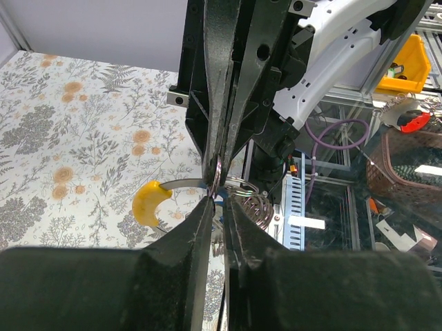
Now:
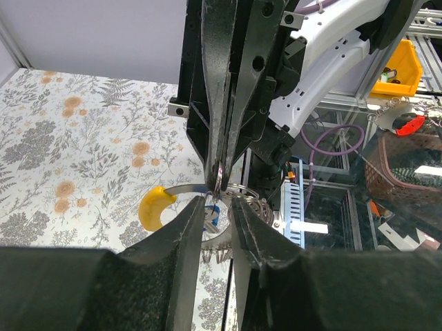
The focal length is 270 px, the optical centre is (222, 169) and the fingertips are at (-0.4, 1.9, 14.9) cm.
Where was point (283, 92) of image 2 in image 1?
[288, 84]
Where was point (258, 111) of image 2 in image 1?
[261, 103]
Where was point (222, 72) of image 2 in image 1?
[225, 60]
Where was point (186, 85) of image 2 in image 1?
[186, 73]
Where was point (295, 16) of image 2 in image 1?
[305, 3]
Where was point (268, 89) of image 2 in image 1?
[273, 80]
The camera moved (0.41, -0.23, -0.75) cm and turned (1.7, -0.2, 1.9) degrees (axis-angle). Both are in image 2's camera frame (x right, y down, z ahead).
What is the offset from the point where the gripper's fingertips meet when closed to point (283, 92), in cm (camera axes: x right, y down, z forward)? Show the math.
Match in image 1: (288, 84)
Lens distortion: small
Without the rotation = (288, 84) rotated by (-1.7, 0.2, -1.9) degrees = (286, 91)
Disparity in x = 286 − 283 = 3 px, too small to triangulate
Estimated depth ≈ 32.3 cm
Right of the camera = (x − centre x) × depth ÷ focal length = (283 − 222) × 32.3 ÷ 270 = 7.3 cm
Down from the camera = (y − centre y) × depth ÷ focal length = (92 − 169) × 32.3 ÷ 270 = -9.2 cm
From the fingertips = (right, down, depth) − fingertips = (7.3, -9.2, 32.3) − (-0.4, 1.9, 14.9) = (7.7, -11.1, 17.4) cm
Is that point where the fingertips would close? no
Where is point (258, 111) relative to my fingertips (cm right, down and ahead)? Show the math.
Match in image 1: (261, 103)
Lens distortion: small
Without the rotation = (261, 103) rotated by (-1.7, 0.2, -1.9) degrees = (260, 110)
Disparity in x = 260 − 258 = 2 px, too small to triangulate
Estimated depth ≈ 20.4 cm
Right of the camera = (x − centre x) × depth ÷ focal length = (258 − 222) × 20.4 ÷ 270 = 2.7 cm
Down from the camera = (y − centre y) × depth ÷ focal length = (111 − 169) × 20.4 ÷ 270 = -4.4 cm
From the fingertips = (right, down, depth) − fingertips = (2.7, -4.4, 20.4) − (-0.4, 1.9, 14.9) = (3.1, -6.3, 5.5) cm
Is that point where the fingertips would close? no
